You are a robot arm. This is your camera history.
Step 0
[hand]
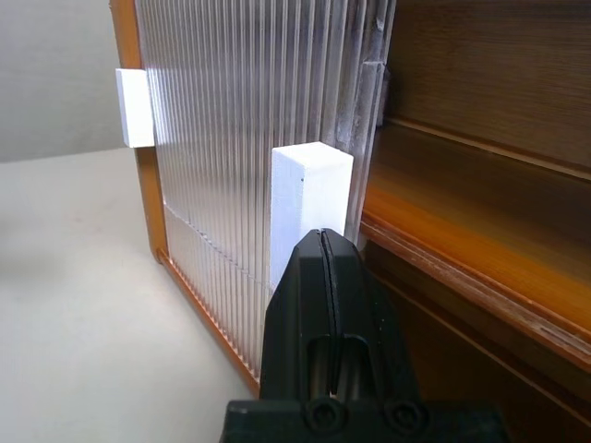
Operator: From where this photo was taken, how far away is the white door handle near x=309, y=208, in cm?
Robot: The depth at the white door handle near x=309, y=208 is 10 cm.
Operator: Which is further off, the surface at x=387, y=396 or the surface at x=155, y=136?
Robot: As for the surface at x=387, y=396 and the surface at x=155, y=136, the farther away is the surface at x=155, y=136.
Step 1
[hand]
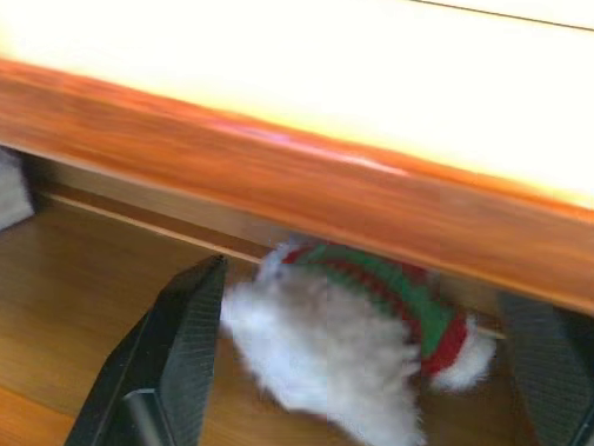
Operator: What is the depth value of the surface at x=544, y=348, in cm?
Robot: From where the picture was taken, the surface at x=544, y=348 is about 8 cm away.
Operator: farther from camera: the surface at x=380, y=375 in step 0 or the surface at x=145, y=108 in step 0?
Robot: Looking at the surface at x=380, y=375 in step 0 and the surface at x=145, y=108 in step 0, the one further back is the surface at x=145, y=108 in step 0.
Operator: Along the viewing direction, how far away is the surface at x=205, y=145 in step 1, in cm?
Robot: The range from the camera to the surface at x=205, y=145 in step 1 is 7 cm.
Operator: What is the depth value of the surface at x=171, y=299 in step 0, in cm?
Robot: As far as I can tell, the surface at x=171, y=299 in step 0 is 31 cm from the camera.
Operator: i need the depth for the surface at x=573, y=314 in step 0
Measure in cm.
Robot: As far as I can tell, the surface at x=573, y=314 in step 0 is 12 cm from the camera.
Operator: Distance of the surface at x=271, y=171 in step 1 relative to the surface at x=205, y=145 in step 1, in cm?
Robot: The Euclidean distance from the surface at x=205, y=145 in step 1 to the surface at x=271, y=171 in step 1 measures 1 cm.
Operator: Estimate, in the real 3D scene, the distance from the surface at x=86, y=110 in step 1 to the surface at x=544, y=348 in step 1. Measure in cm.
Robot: Straight-line distance, the surface at x=86, y=110 in step 1 to the surface at x=544, y=348 in step 1: 9 cm.
